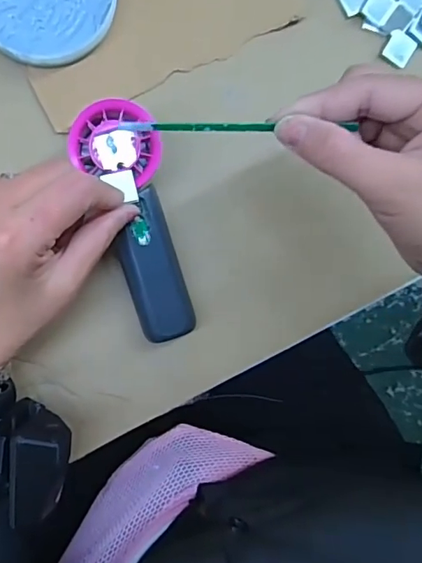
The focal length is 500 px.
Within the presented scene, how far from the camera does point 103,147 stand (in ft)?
1.006

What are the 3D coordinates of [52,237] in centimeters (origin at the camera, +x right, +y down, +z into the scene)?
(-7.9, -2.2, 23.6)

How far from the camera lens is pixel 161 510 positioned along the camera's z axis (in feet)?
1.293

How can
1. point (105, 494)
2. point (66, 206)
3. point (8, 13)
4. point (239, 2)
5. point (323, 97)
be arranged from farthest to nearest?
point (105, 494), point (239, 2), point (8, 13), point (323, 97), point (66, 206)

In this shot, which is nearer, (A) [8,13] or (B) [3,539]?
(B) [3,539]

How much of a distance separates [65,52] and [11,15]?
50 mm

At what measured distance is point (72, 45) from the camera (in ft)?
1.096

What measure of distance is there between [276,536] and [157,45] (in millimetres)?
321

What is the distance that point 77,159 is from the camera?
29.8 cm

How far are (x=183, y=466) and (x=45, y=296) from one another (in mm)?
219

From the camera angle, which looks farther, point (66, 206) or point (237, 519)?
point (237, 519)

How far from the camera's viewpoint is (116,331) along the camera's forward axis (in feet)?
1.154

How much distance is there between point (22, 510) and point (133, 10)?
1.124 ft

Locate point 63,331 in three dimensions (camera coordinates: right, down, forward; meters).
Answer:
(-0.106, 0.036, 0.344)

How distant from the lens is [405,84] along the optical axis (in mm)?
255

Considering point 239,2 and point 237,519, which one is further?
point 239,2

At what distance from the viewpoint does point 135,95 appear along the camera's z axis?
35.3cm

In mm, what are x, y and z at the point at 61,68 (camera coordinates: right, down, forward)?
(-108, -151, 341)

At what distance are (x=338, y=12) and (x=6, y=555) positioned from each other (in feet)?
1.410

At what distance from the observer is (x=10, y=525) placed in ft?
0.947

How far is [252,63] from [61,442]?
28.9cm

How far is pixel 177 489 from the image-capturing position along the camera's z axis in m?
0.402

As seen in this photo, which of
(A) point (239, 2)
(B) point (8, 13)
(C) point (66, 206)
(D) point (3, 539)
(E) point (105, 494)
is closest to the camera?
(C) point (66, 206)
